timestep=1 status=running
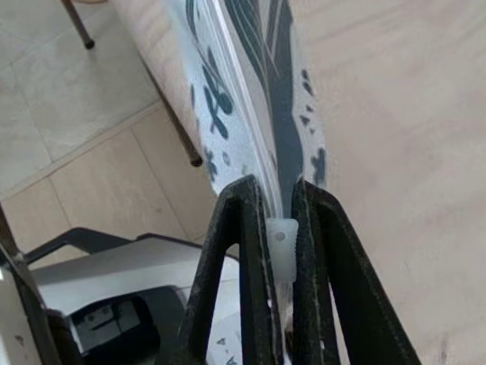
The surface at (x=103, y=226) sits 46.7 inches from the camera.
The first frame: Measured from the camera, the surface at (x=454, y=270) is 9.4 inches away.
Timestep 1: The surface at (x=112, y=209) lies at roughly 47.0 inches from the camera.
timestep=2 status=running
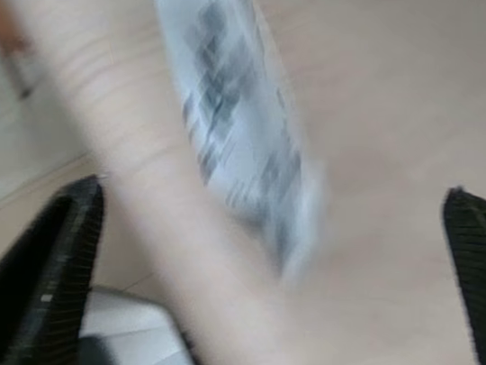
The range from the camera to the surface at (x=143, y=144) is 12.6 inches.
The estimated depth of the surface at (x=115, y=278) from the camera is 44.9 inches.
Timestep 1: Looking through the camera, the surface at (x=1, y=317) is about 17.0 inches away.
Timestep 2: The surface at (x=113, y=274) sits 45.2 inches from the camera.
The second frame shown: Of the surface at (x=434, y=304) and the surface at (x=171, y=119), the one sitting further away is the surface at (x=171, y=119).
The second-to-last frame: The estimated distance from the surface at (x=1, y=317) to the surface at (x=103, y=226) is 30.0 inches.
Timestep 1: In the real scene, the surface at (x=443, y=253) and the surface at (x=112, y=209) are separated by 40.0 inches, point to point.
